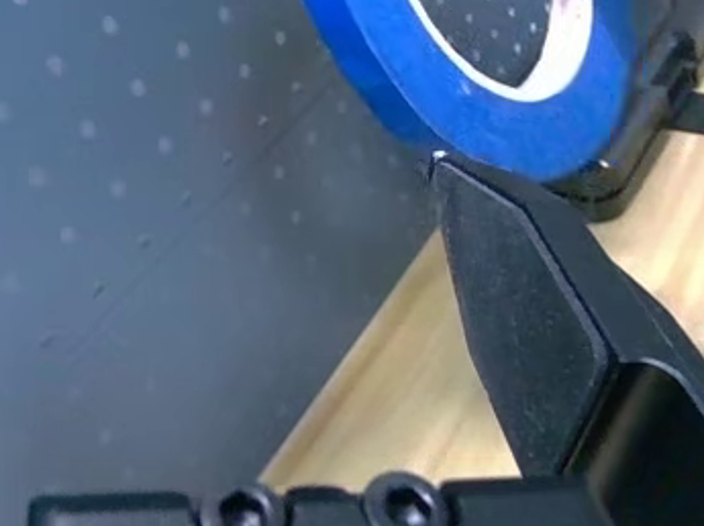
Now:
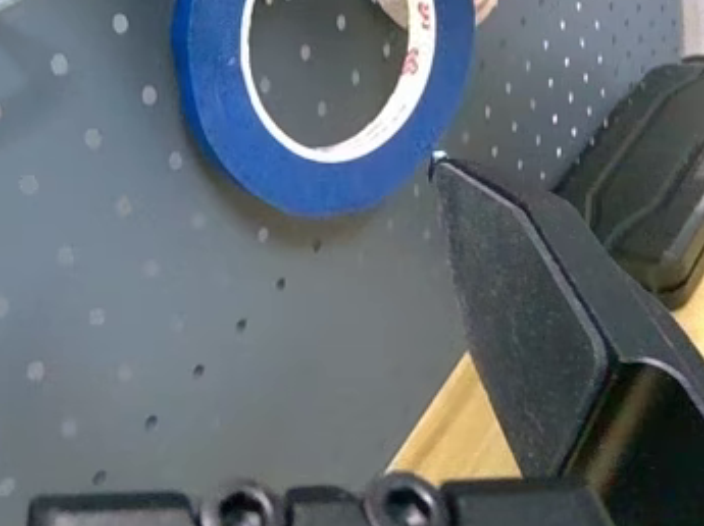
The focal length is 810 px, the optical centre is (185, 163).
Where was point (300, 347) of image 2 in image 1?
[216, 264]
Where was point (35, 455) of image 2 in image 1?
out of view
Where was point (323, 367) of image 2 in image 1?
[243, 286]
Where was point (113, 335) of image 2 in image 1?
out of view
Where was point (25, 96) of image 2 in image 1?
out of view
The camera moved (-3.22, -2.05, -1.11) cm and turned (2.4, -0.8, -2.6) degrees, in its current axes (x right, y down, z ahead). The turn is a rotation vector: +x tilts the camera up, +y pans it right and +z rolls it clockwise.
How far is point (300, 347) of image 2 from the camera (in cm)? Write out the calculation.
Match in image 1: (216, 264)
Lens distortion: small
Without the rotation = (216, 264) rotated by (-2.4, 0.8, 2.6) degrees = (222, 300)
Shift in x = 222 - 300 = -78 px
Pixels from centre = 222 - 185 = 37 px
Depth = (focal length × move right - pixels from centre × move ahead) / shift = (810 × (-3.22) - 37 × (-1.11)) / (-78) = (-2608.2 - (-41.07)) / (-78) = -2567.13 / (-78) = 32.9 cm
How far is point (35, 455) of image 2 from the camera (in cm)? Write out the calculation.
Match in image 1: out of view, so can't triangulate
Estimated depth ≈ 23.8 cm
